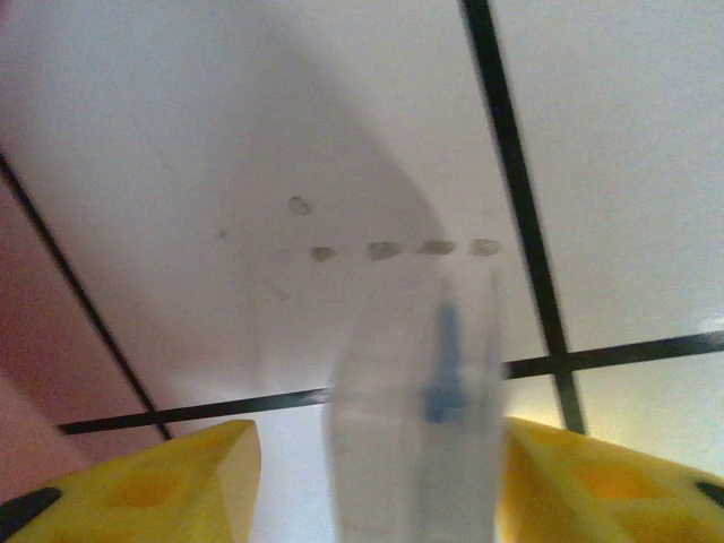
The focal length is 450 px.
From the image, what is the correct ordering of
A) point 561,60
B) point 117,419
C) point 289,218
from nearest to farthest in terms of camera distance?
point 561,60 → point 289,218 → point 117,419

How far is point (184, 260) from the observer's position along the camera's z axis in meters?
0.093

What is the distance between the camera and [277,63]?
7.2cm

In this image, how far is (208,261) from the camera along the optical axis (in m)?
0.092

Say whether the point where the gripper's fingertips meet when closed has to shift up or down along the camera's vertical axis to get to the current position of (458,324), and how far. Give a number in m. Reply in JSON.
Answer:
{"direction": "up", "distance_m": 0.025}

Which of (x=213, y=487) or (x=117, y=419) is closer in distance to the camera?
(x=213, y=487)

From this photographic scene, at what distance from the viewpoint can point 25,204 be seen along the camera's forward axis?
9.8cm

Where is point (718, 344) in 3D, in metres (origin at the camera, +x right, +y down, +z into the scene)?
(0.059, 0.011, 0.073)

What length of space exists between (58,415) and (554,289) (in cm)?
13.6

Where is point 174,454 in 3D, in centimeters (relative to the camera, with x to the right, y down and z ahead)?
(-3.1, 3.0, 7.4)

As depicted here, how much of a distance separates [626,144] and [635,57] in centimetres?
1.2

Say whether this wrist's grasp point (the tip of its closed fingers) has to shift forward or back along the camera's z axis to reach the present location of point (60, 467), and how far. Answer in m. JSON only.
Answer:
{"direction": "forward", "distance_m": 0.037}

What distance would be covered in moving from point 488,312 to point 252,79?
0.058 meters

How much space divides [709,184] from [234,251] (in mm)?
80

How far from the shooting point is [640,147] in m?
0.064

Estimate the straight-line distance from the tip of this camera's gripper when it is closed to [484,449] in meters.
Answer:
0.024

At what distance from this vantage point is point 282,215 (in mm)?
83

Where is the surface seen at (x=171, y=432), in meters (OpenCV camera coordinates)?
(-0.050, 0.041, 0.118)

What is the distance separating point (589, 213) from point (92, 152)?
0.092 meters

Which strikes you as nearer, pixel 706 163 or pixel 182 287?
pixel 706 163

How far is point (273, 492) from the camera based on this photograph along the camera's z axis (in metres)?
0.117

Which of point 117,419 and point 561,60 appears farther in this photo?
point 117,419

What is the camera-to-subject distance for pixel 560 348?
80 millimetres

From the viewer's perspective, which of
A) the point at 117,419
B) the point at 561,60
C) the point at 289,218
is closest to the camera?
the point at 561,60

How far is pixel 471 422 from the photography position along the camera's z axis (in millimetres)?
91

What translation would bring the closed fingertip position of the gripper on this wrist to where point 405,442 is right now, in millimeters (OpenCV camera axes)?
(7, 1, 2)

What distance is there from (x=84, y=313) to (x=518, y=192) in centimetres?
10.2
